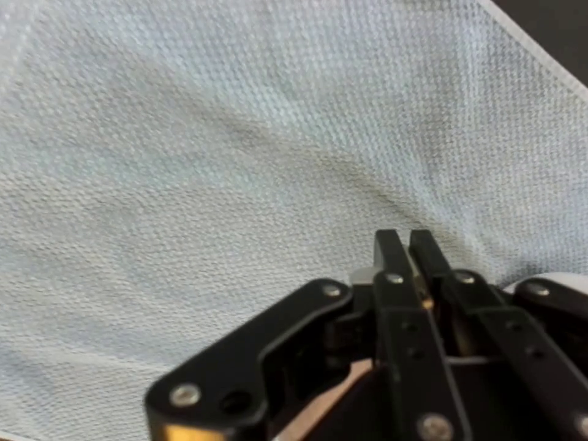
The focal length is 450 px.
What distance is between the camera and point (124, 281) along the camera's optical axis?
28.8cm

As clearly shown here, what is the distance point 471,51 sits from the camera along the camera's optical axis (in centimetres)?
25.6

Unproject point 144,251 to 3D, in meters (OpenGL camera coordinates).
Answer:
(-0.091, -0.019, -0.282)

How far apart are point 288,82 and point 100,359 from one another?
0.218m

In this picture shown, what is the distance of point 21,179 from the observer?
253 mm

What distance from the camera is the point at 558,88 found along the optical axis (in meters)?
0.273

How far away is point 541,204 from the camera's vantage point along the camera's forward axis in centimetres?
30.7

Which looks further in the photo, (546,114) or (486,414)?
(546,114)

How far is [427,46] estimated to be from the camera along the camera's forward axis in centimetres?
25.2

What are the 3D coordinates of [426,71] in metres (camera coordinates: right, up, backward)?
(0.077, 0.087, -0.258)

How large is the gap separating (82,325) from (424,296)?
0.782ft

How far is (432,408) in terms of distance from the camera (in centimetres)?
7.1

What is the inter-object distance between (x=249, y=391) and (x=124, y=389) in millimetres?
270

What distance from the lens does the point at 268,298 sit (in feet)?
1.010

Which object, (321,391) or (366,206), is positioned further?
(366,206)

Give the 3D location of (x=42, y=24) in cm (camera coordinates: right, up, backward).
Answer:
(-12.1, 9.5, -22.7)

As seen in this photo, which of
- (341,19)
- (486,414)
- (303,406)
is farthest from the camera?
(341,19)

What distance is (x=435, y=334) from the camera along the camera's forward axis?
0.097m

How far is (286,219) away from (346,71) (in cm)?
9.6

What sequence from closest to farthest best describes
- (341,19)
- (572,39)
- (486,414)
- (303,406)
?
(486,414) < (303,406) < (341,19) < (572,39)

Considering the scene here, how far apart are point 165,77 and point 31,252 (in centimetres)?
13.0

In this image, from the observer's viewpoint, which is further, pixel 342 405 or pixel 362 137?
pixel 362 137

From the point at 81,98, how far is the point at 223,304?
0.148 meters
